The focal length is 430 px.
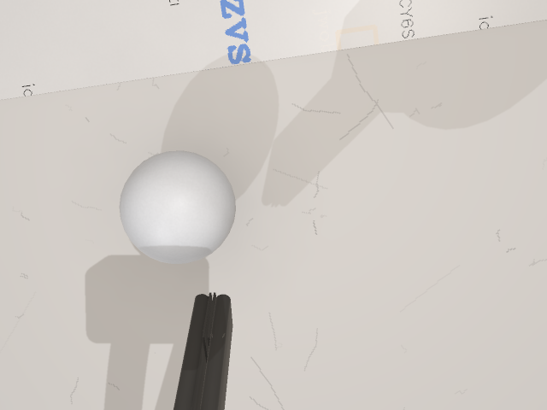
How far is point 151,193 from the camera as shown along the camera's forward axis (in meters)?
0.135

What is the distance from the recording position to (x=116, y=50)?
0.165 metres

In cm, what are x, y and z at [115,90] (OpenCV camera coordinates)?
(-6.1, -4.4, 16.7)

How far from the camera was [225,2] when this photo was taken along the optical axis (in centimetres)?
16.1

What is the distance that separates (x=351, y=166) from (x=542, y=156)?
0.240 feet

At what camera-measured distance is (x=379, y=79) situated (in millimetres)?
164

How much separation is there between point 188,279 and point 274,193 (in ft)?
0.166

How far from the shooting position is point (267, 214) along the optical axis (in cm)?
17.4

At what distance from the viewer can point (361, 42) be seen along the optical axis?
0.532 feet

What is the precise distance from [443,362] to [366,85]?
11.8 cm

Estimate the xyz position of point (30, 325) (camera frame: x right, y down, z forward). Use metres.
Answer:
(-0.103, 0.051, 0.183)

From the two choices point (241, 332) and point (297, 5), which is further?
point (241, 332)

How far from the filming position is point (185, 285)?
0.587 ft

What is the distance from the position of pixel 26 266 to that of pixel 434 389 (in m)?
0.178

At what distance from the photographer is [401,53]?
0.163m
